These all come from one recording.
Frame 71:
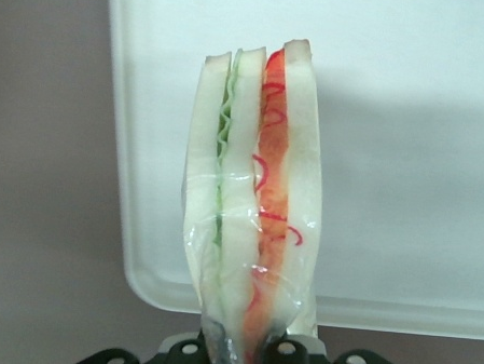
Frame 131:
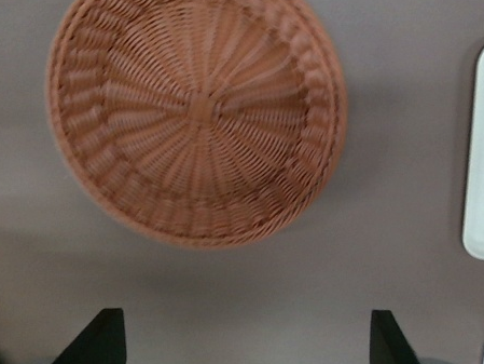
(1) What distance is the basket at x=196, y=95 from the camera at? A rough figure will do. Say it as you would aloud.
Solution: forty-five centimetres
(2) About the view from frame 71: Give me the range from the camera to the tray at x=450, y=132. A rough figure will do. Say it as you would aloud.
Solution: twenty-six centimetres
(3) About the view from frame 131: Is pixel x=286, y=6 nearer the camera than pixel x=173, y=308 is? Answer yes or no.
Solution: yes
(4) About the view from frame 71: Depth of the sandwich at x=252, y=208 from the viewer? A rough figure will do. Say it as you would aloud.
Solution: thirteen centimetres
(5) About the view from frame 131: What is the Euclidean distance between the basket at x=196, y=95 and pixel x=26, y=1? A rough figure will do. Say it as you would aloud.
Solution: nineteen centimetres
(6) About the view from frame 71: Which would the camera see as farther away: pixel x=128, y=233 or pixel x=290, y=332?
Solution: pixel x=128, y=233
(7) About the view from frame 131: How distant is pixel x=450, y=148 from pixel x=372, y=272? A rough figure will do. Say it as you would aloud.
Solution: eighteen centimetres
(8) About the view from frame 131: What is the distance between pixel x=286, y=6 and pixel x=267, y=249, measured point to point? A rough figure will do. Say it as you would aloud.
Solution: twenty-nine centimetres
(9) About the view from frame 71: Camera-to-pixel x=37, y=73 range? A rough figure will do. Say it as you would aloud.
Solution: twenty-eight centimetres
